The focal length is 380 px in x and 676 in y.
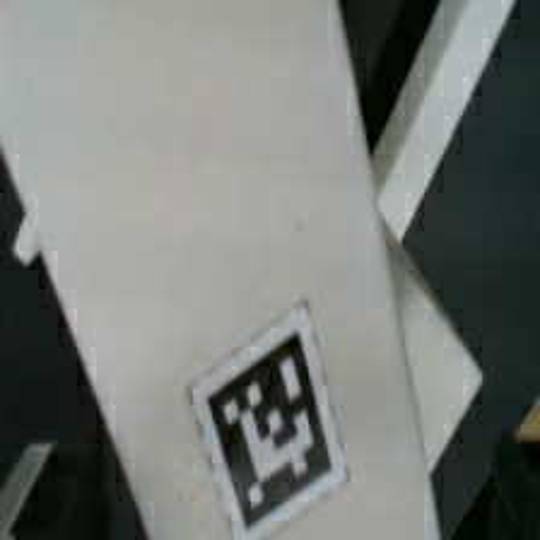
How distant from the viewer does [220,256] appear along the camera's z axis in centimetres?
6.6

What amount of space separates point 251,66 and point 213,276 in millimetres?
21

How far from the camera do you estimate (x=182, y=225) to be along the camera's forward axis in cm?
6.4

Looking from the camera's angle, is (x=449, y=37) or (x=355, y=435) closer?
(x=355, y=435)

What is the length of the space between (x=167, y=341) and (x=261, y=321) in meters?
0.017

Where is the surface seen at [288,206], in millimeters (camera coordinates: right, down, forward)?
(2, -6, 65)

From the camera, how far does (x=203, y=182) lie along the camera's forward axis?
0.207 ft

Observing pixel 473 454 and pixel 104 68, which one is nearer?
pixel 104 68

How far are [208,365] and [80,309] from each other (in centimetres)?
2.2

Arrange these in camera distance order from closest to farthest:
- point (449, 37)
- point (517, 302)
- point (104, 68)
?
point (104, 68) < point (449, 37) < point (517, 302)

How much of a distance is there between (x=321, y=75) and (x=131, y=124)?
31 millimetres

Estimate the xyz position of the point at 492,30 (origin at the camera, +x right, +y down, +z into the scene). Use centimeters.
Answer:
(11.3, -6.9, 19.7)

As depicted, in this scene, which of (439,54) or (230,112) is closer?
(230,112)

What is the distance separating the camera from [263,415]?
0.236ft

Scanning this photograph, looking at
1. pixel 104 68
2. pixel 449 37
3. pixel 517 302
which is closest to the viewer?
pixel 104 68

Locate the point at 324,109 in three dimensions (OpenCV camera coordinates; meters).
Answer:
(0.008, -0.014, 0.063)

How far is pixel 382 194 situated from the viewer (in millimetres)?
212

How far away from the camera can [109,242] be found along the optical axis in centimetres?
6.4

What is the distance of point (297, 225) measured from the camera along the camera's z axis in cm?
6.6

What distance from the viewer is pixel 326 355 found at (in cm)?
7.1

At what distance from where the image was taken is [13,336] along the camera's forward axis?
0.761 ft

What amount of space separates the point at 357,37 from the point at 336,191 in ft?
0.581
